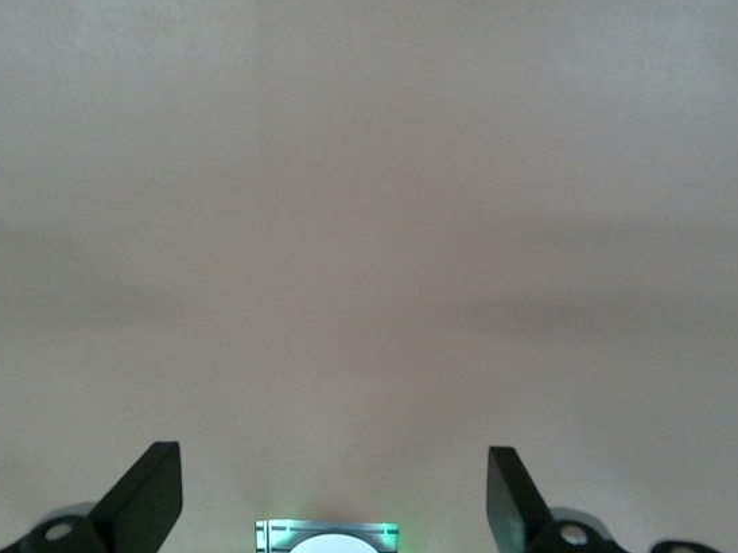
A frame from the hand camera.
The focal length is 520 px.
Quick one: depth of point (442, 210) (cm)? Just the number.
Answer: 57.2
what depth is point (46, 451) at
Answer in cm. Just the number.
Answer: 67.6
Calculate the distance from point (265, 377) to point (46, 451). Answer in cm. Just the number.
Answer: 31.1
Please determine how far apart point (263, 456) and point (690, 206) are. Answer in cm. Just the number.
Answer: 59.3
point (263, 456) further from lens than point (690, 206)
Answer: yes
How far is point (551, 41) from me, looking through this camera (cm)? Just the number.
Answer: 51.6
